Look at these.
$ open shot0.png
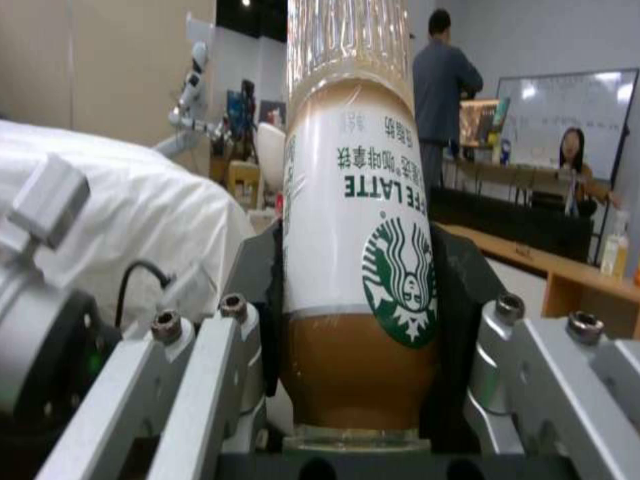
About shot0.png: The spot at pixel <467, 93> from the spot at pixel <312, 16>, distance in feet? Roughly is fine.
~10 feet
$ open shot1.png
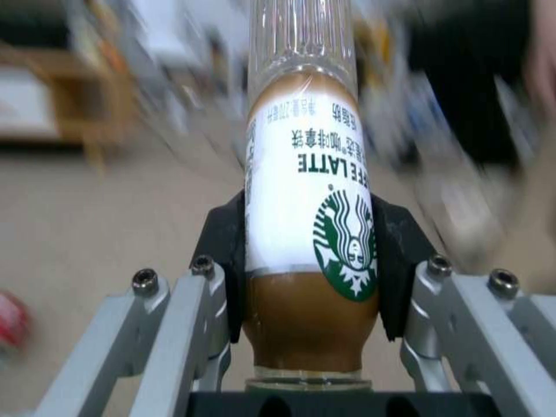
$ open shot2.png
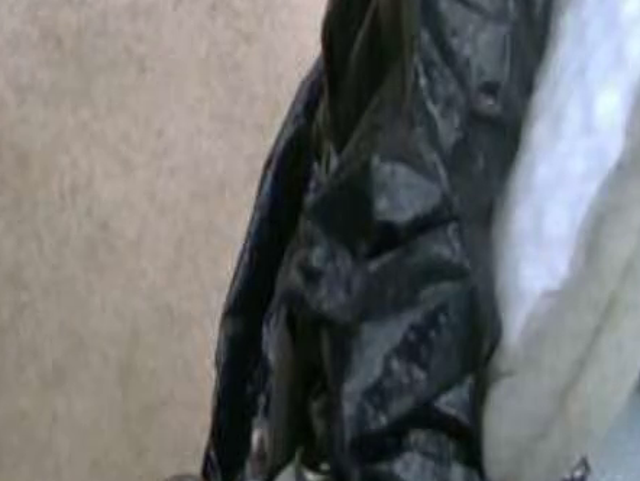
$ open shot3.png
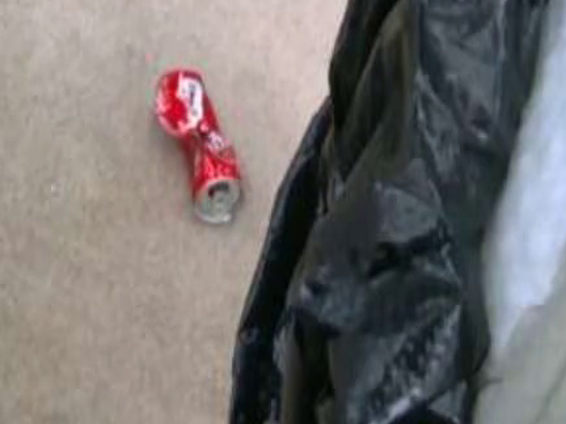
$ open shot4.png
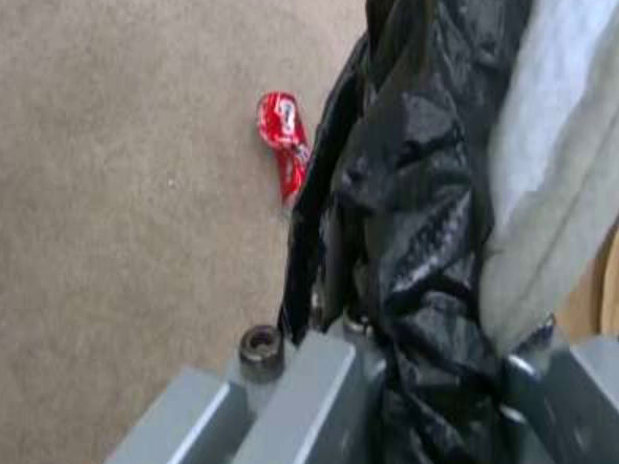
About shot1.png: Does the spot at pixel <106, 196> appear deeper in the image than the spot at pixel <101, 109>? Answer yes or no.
no
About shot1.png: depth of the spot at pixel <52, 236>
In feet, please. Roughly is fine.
The camera is 3 feet from the spot at pixel <52, 236>.
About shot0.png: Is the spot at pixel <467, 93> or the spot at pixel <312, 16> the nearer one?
Closer: the spot at pixel <312, 16>
